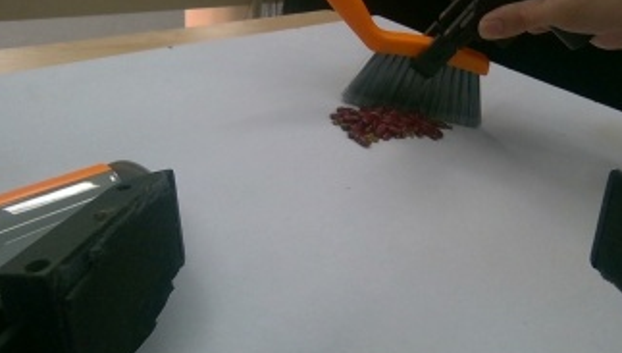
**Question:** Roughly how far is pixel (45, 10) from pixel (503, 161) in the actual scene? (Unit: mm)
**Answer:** 1498 millimetres.

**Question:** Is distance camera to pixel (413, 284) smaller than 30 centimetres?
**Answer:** Yes.

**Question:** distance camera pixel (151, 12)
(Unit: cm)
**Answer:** 158.5 centimetres.

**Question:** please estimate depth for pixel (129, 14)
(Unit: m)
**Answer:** 1.536 metres.

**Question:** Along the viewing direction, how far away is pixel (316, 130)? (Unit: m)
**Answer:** 0.365 metres.

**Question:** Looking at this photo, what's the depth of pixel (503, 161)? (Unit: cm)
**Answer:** 37.0 centimetres.

